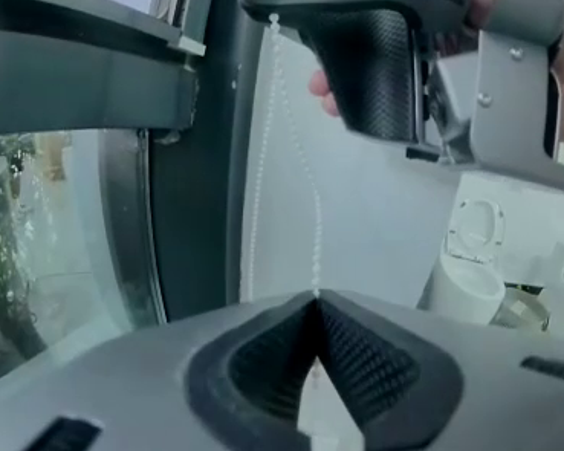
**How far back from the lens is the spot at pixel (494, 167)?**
7 centimetres.

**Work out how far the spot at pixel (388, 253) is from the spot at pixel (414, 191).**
7 centimetres.

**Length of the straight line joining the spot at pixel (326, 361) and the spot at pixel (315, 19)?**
17 centimetres.

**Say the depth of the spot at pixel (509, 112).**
6 centimetres.

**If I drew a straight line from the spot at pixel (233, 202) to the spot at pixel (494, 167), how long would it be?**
24 centimetres.

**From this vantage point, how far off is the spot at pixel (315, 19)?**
9 centimetres.

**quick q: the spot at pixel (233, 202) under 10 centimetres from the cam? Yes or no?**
No.

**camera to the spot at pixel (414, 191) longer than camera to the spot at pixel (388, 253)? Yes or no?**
No.

